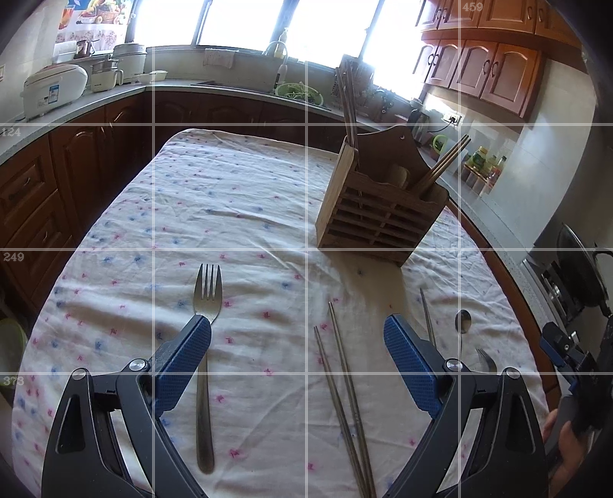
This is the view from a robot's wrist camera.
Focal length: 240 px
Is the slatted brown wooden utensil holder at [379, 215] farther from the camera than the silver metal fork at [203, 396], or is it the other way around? slatted brown wooden utensil holder
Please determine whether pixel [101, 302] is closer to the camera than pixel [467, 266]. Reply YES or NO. YES
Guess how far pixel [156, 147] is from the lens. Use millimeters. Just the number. 1130
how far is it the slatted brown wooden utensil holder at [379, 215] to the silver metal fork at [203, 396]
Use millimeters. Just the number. 269
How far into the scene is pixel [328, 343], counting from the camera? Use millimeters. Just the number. 214
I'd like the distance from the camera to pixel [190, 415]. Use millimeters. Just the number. 132
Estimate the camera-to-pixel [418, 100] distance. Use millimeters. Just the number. 1479
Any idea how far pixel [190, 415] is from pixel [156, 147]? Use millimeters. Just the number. 1444
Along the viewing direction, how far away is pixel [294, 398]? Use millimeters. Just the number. 166
